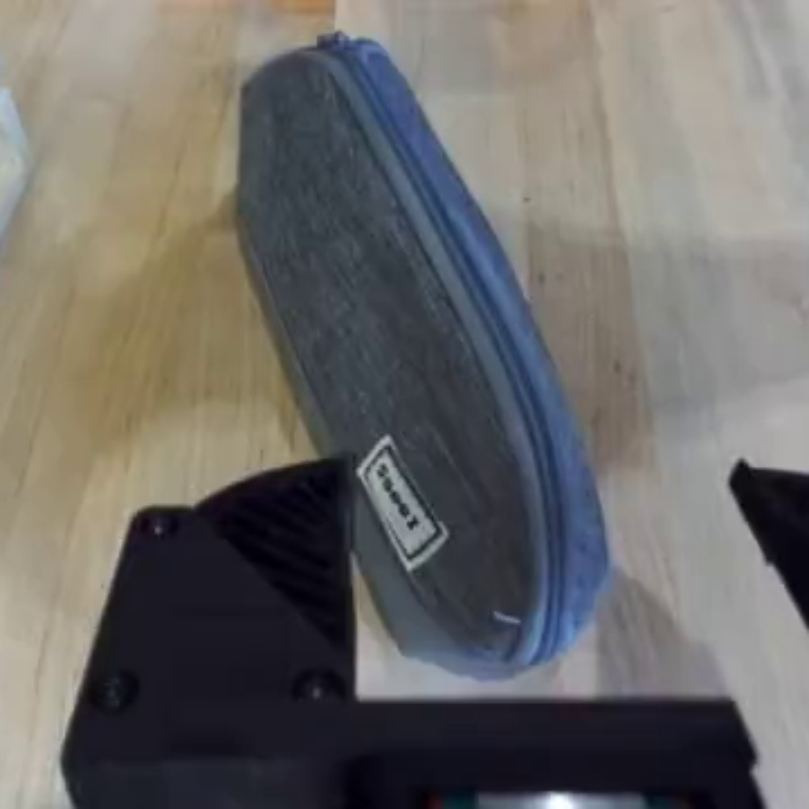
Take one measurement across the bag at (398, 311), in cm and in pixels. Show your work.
True span ~ 18.5 cm
Edges: (300, 50), (530, 663)
Apparent span = sqrt((530 - 300)**2 + (663 - 50)**2) = 655 px
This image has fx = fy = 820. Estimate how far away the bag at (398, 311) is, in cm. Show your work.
Distance from the camera = focal length * true span / apparent span = 820 * 18.5 / 655 = 23.2 cm
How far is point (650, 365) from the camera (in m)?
0.33
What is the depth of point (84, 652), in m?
0.26
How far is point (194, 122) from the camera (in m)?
0.37
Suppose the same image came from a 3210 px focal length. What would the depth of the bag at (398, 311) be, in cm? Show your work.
Distance from the camera = focal length * true span / apparent span = 3210 * 18.5 / 655 = 90.7 cm
